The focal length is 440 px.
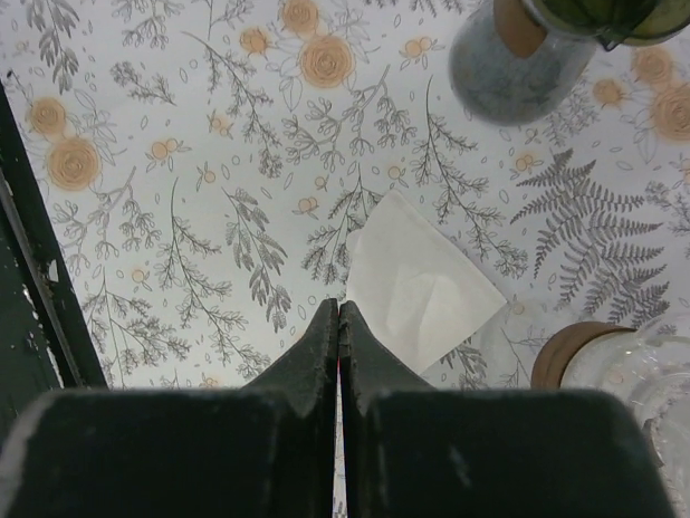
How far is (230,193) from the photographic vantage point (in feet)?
1.052

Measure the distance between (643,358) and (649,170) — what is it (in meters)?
0.197

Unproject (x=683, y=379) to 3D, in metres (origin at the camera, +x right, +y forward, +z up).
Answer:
(0.130, 0.166, -0.046)

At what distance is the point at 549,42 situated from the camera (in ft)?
0.747

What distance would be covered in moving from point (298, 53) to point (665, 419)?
30.8 cm

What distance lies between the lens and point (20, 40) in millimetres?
323

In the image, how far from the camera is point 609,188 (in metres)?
0.320

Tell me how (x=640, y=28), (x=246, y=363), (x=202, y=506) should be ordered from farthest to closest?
1. (x=246, y=363)
2. (x=640, y=28)
3. (x=202, y=506)

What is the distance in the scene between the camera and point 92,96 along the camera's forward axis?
1.058 feet

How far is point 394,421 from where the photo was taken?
3.3cm

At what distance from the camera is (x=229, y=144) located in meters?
0.321

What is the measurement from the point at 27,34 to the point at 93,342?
23.5cm

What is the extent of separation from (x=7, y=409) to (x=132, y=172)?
19.4 centimetres

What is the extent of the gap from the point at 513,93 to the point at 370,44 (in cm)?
11.0

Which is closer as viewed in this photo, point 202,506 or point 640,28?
point 202,506

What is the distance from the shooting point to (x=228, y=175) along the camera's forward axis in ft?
1.053

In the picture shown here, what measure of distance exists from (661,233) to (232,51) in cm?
34.4

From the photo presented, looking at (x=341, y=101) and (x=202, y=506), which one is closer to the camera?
(x=202, y=506)

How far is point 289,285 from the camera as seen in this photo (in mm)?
319

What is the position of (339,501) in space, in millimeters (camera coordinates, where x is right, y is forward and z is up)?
(-1, 85, -47)

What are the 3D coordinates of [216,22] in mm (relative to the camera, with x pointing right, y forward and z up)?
(-96, 323, 176)

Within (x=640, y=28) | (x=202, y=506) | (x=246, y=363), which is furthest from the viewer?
(x=246, y=363)
